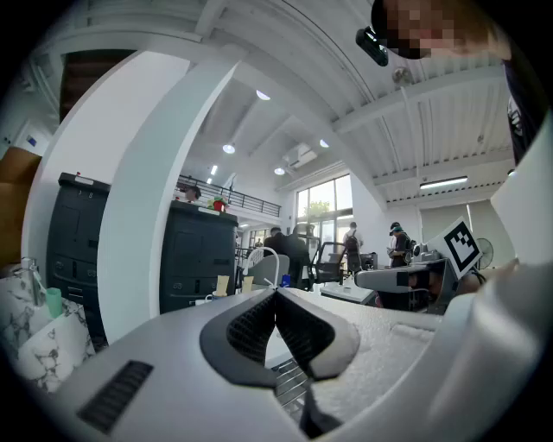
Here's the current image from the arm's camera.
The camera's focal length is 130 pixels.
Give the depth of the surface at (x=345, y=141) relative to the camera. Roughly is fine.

It's 1.7 m away.

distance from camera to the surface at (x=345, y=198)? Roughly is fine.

5.4 m, roughly.

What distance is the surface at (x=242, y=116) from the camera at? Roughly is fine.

Maybe 4.2 m.

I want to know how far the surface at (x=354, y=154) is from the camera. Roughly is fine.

Looks like 2.0 m.

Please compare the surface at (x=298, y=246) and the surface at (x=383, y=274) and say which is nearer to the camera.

Should be the surface at (x=383, y=274).

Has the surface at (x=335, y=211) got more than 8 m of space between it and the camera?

no

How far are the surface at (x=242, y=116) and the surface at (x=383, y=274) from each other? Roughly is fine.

Estimated: 5.9 m.

